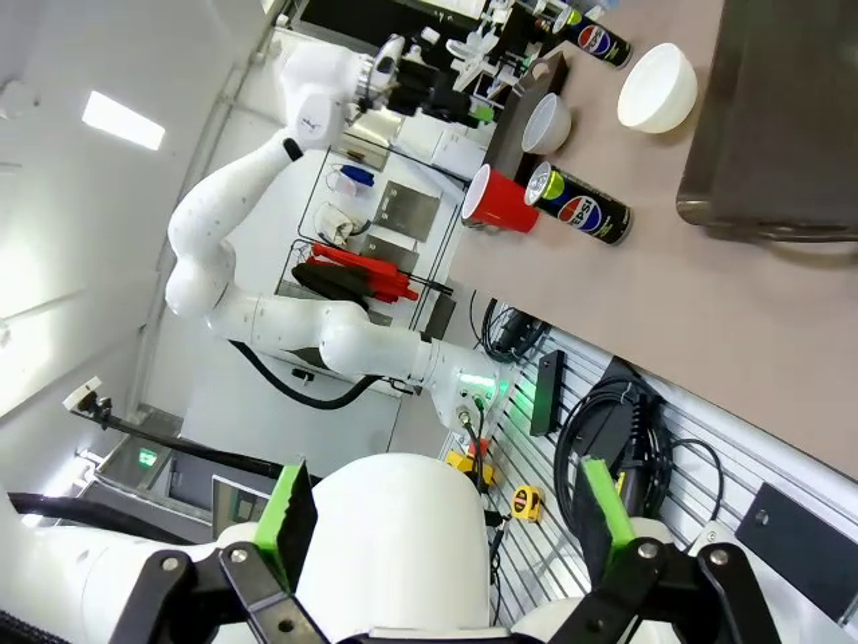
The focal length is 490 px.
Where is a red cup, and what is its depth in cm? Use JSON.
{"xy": [496, 197], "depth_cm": 75.4}
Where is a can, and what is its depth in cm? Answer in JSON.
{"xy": [561, 195], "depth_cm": 47.7}
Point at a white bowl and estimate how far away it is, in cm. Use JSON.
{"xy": [660, 90], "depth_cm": 42.3}
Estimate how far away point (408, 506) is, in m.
0.249
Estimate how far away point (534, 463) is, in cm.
80.8
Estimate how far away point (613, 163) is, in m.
0.589
